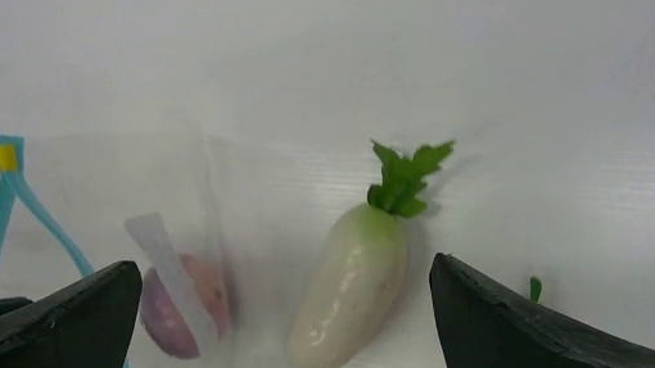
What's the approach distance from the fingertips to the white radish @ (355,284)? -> 8.5 centimeters
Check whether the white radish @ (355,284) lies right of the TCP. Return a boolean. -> true
